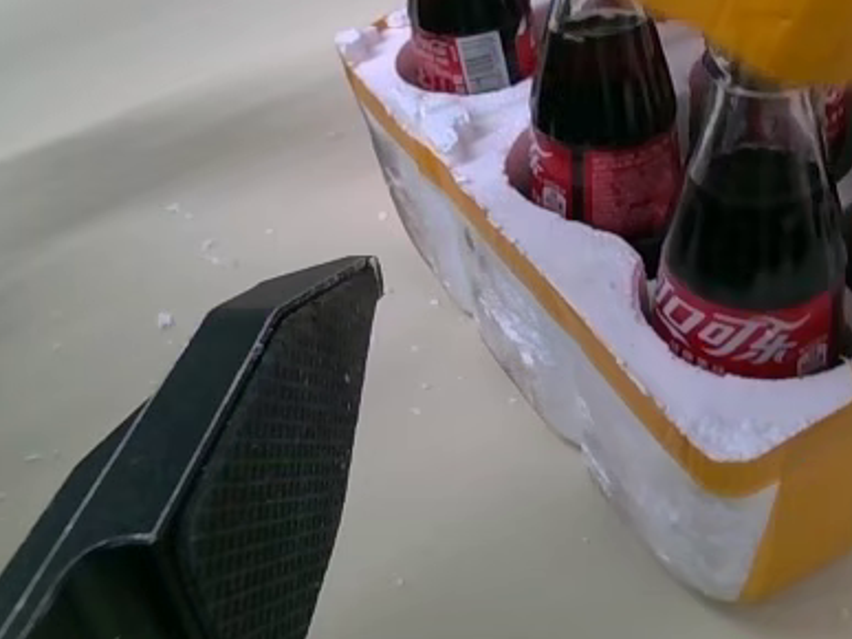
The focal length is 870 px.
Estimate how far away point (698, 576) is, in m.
0.251
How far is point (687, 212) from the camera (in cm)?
21.7
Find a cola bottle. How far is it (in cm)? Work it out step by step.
Pixel: (747, 302)
Endpoints: (677, 208), (842, 241)
Span in the image = √((842 - 677)² + (241 - 208)²) = 168 px
Real span ≈ 4.1 cm
Depth = focal length · real span / span in the image = 870 · 4.1 / 168 = 21.2 cm
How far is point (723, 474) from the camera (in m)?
0.203
